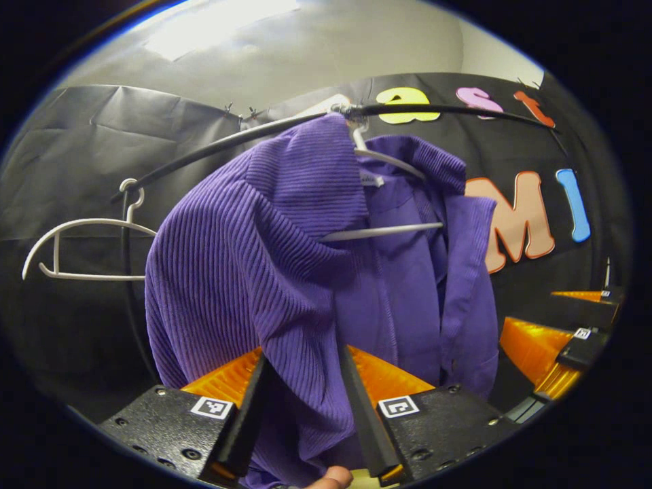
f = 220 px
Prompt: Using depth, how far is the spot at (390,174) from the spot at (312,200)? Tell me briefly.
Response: The distance separating the spot at (390,174) and the spot at (312,200) is roughly 14.3 cm.

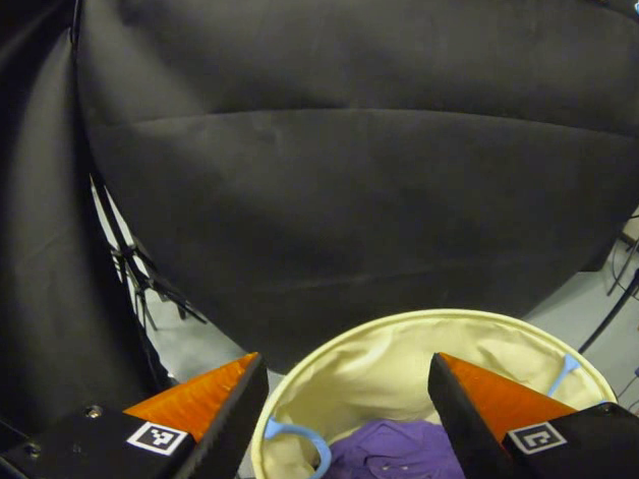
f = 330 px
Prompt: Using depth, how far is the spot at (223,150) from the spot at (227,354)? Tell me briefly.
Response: The distance separating the spot at (223,150) and the spot at (227,354) is roughly 70.1 cm.

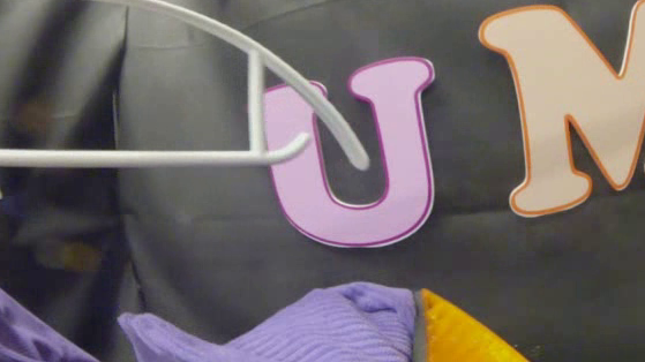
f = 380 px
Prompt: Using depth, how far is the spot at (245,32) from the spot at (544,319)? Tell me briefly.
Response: The distance separating the spot at (245,32) and the spot at (544,319) is roughly 70.3 cm.

